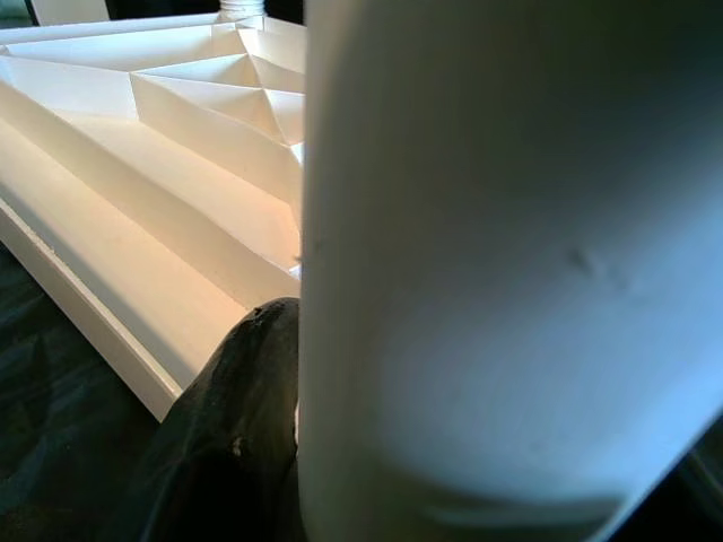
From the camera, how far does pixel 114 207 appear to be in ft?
0.676

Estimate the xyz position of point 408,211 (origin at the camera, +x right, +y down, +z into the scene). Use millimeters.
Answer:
(5, -6, 51)

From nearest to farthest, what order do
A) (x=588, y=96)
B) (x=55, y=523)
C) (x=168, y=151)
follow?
1. (x=588, y=96)
2. (x=55, y=523)
3. (x=168, y=151)

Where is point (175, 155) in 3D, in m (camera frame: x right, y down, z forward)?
(-0.098, -0.057, 0.239)

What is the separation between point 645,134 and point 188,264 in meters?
0.167

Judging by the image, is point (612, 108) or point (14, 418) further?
point (14, 418)

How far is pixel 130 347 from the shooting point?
0.491 ft

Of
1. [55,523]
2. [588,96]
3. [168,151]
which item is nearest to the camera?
[588,96]

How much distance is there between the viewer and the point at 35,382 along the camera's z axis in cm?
15.9

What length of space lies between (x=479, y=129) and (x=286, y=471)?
0.055 m

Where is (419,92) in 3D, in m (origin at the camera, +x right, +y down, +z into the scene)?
(0.006, -0.018, 0.047)

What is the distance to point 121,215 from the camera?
20.2 cm

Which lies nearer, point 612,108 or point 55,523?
point 612,108

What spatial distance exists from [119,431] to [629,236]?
0.155 meters

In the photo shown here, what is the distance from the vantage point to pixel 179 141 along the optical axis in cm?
24.9

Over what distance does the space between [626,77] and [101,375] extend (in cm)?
17.7

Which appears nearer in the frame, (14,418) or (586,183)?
(586,183)

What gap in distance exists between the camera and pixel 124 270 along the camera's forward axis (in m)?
0.174

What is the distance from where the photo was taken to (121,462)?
13.9cm

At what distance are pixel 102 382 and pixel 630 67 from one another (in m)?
0.176

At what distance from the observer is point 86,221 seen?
194mm

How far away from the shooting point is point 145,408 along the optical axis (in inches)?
5.98
